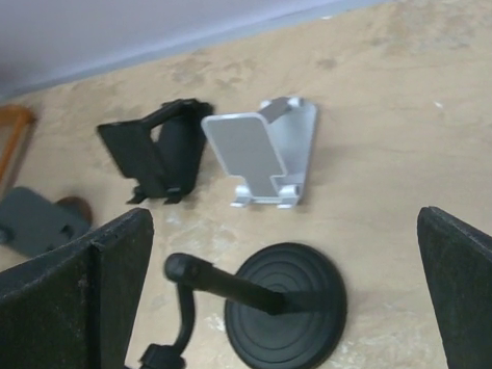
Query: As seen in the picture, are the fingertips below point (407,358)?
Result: No.
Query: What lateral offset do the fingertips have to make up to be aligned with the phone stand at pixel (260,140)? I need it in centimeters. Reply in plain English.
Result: Something like 2.3 cm to the left.
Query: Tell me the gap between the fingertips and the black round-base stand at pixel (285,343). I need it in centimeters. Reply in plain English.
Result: roughly 24.6 cm
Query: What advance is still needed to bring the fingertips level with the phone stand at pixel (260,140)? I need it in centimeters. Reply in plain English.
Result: That'd be 17.9 cm.
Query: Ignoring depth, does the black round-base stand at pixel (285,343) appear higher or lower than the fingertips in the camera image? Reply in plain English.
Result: The black round-base stand at pixel (285,343) is lower in the camera image.
